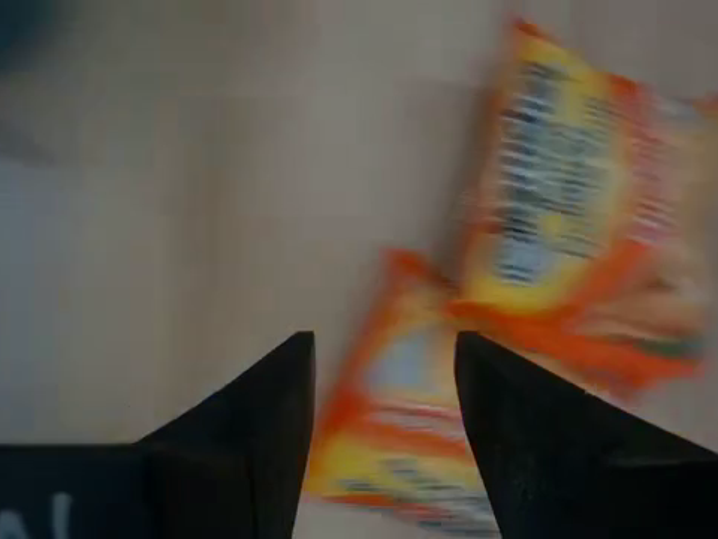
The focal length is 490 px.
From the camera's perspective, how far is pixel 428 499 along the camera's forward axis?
0.193 m

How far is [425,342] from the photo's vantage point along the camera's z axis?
0.201 metres

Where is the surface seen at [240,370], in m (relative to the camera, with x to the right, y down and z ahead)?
(-0.055, 0.047, 0.222)

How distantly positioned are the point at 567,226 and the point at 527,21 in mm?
117

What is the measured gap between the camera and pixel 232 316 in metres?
0.222

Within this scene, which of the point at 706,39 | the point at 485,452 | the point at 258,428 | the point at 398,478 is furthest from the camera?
the point at 706,39

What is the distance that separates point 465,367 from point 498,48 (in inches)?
7.83

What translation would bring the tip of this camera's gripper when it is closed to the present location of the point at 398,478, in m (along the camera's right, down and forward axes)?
(0.008, 0.064, 0.084)

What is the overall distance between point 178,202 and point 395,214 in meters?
0.100

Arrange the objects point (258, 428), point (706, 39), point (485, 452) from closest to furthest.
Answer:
1. point (258, 428)
2. point (485, 452)
3. point (706, 39)

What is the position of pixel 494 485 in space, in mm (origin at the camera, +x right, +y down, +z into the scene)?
(24, 38, 86)

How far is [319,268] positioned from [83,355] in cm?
11.2

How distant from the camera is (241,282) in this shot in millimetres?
222

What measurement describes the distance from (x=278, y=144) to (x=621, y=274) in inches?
6.22

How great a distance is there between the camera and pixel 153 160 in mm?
216

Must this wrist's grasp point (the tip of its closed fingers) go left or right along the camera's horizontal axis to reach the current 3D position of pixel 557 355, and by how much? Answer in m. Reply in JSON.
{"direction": "right", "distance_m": 0.074}

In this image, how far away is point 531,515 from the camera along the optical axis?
7.3 cm

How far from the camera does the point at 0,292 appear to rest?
0.206 meters

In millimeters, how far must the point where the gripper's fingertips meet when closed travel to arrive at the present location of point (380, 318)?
106

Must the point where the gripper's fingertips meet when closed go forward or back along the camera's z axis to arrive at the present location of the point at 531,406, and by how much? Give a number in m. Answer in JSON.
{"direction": "back", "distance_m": 0.038}

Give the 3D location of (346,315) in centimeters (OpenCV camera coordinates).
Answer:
(-0.6, 2.2, 22.9)

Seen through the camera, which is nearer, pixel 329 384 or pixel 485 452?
pixel 485 452

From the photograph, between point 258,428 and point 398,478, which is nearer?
point 258,428

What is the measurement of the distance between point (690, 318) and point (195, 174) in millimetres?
225

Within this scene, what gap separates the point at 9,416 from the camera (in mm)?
207

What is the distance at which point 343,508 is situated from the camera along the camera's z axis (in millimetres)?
230
